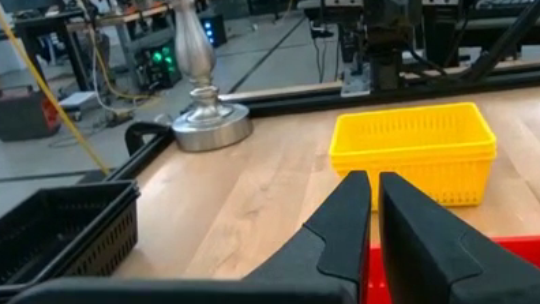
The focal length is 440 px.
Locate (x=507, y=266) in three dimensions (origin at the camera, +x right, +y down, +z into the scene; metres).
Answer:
(0.033, 0.016, 0.058)

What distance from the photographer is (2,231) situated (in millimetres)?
438

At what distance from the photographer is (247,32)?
531.3 cm

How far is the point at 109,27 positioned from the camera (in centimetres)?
496.7

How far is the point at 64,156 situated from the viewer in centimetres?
359.2

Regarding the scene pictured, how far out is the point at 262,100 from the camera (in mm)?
832

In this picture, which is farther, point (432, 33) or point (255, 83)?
point (255, 83)

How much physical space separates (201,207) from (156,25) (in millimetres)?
5104

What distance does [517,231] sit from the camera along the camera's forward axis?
14.16 inches

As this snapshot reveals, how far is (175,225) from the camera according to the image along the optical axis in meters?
0.501

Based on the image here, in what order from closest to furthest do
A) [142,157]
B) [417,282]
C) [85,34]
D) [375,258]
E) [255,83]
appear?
[417,282] < [375,258] < [142,157] < [255,83] < [85,34]

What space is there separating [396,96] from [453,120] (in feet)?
0.839

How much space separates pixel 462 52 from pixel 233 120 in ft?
1.911

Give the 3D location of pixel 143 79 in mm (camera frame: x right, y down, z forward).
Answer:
(-1353, -796, 4994)

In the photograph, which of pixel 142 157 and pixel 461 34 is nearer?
pixel 142 157

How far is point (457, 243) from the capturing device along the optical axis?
2.61 inches

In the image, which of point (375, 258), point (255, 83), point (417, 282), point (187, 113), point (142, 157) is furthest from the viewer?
point (255, 83)

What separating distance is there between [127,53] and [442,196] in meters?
4.784

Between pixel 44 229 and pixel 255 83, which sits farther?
pixel 255 83

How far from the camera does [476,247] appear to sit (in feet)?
0.211

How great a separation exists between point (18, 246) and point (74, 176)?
290.2 cm

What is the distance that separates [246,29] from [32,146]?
2547 mm

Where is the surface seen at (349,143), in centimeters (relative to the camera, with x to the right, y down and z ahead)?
(9.4, -1.0, 50.9)
